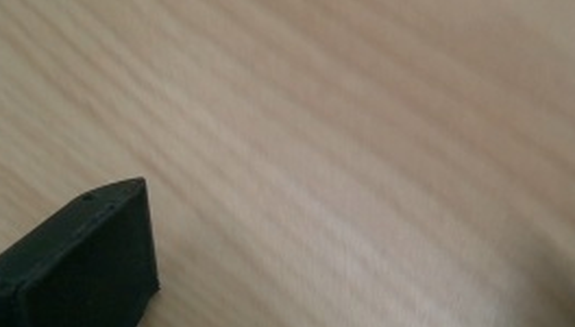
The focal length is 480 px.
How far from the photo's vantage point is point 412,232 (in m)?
0.106

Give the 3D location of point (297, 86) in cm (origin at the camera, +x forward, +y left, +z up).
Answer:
(12.5, -0.3, 2.0)

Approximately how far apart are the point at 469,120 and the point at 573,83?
3.4cm

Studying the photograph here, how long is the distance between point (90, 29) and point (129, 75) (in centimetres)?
2.0

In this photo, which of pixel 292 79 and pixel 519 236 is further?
pixel 292 79

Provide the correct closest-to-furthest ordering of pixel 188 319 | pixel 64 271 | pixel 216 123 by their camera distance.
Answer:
pixel 64 271 → pixel 188 319 → pixel 216 123

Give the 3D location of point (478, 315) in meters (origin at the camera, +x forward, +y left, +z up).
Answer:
(0.098, -0.041, -0.033)

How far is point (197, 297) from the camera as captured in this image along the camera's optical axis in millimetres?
102

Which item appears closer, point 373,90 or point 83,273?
point 83,273

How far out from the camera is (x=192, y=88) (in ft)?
0.411

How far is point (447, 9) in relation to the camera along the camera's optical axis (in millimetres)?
136

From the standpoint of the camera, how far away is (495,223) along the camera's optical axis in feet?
0.349

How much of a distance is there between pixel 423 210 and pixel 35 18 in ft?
0.381

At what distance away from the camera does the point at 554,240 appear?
0.341ft

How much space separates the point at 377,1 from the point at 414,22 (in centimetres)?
1.3

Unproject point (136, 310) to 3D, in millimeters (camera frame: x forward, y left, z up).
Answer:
(87, 27, -26)

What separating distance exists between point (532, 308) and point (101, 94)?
0.115 metres

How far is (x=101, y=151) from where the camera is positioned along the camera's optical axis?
0.117 meters

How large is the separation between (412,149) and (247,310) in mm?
55

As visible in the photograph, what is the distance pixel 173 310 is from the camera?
10.0 cm

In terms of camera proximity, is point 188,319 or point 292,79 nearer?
point 188,319

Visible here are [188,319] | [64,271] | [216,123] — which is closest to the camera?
[64,271]

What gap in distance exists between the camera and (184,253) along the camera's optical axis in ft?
0.347
